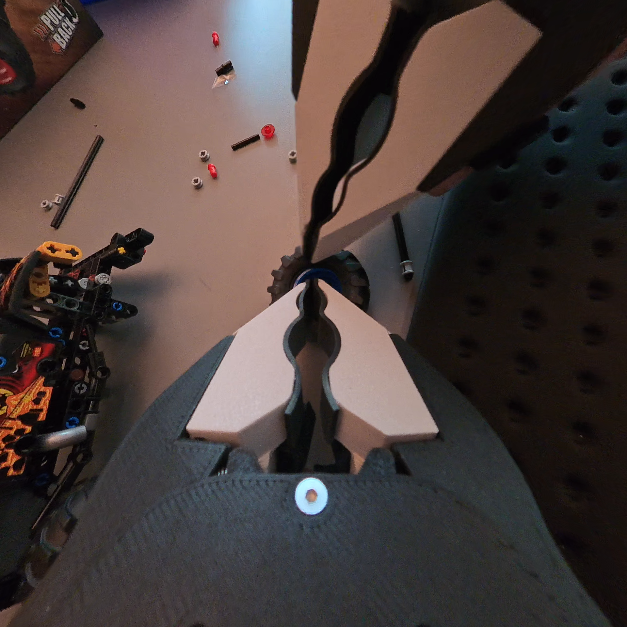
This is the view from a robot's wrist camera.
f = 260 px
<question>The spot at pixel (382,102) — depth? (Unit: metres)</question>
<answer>0.112m</answer>
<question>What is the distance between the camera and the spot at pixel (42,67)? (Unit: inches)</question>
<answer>10.5in</answer>
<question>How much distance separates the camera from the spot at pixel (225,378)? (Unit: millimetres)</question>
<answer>78mm</answer>
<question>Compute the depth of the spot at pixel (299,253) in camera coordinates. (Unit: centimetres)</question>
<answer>14.9cm</answer>
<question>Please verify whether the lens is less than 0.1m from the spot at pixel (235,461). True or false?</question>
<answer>true</answer>
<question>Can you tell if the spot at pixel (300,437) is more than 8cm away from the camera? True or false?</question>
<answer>true</answer>
